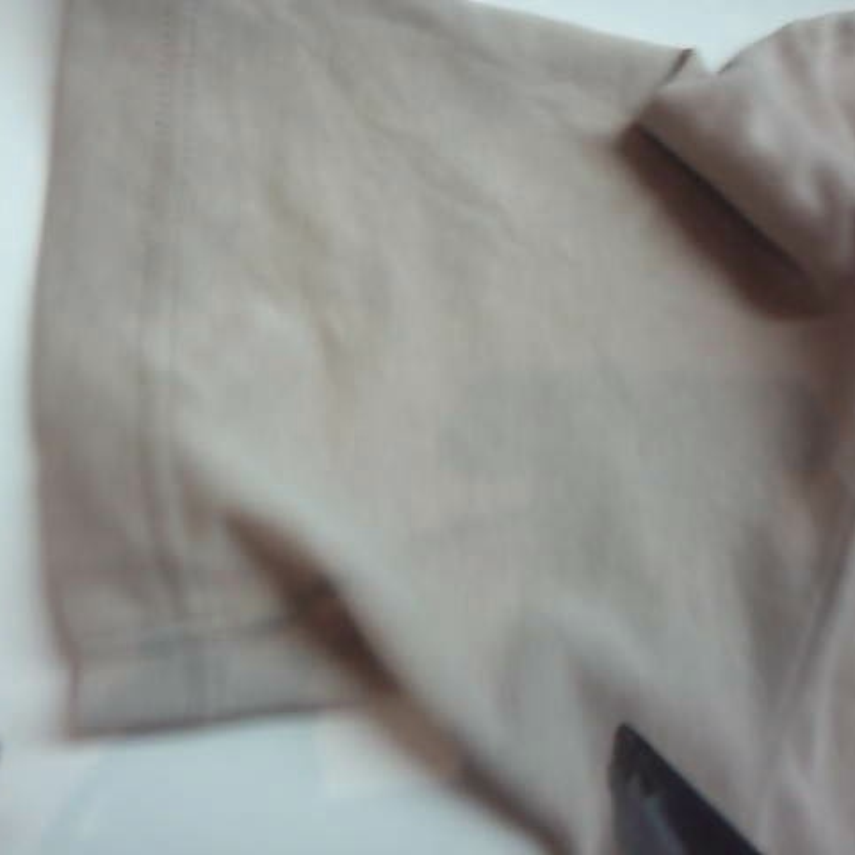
The sleeve at pixel [782, 161] stays put; if you carried the T-shirt at pixel [150, 357] there, would you move it right or left across the image?
A. right
B. left
A.
To get the T-shirt at pixel [150, 357] to the sleeve at pixel [782, 161], which way does it have to go in the frame: down or up?
A. up
B. down
A.
After the gripper moves 5 cm in its pointing direction, are the fingertips beyond the point level with the T-shirt at pixel [150, 357]?
A. No
B. Yes
A.
